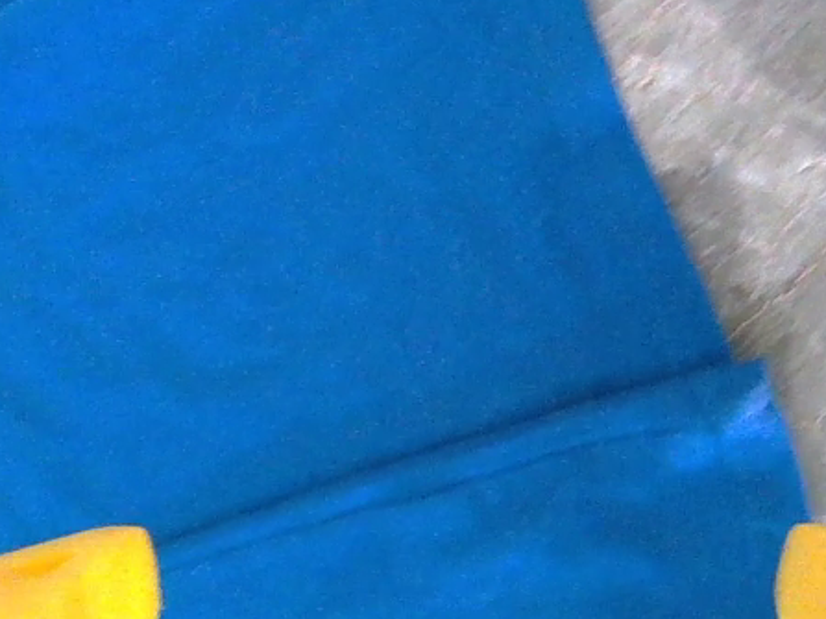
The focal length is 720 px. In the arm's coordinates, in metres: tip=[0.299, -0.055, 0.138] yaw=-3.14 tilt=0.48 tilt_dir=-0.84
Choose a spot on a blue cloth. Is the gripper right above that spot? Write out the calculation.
Blue cloth: pixel (278, 261)
Where the gripper would land: (603, 370)
Gap right in the picture: about -0.103 m
Gap up in the picture: about 0.029 m
Picture right, in the arm's axes = (cos(yaw), sin(yaw)) = (cos(-3.14), sin(-3.14)) = (-1.000, -0.002)
Picture up, in the arm's axes = (-sin(yaw), cos(yaw)) = (0.002, -1.000)
Move = gap right * picture right + gap up * picture up = -0.103 * (-1.000, -0.002) + 0.029 * (0.002, -1.000) = (0.103, -0.029) m
Target = tip + move = (0.299, -0.055) + (0.103, -0.029) = (0.402, -0.084) m
Distance to move = sqrt(0.103^2 + (-0.029)^2) = 0.107 m
Lined up (within 0.02 m)? 0.107 >= 0.02, so no
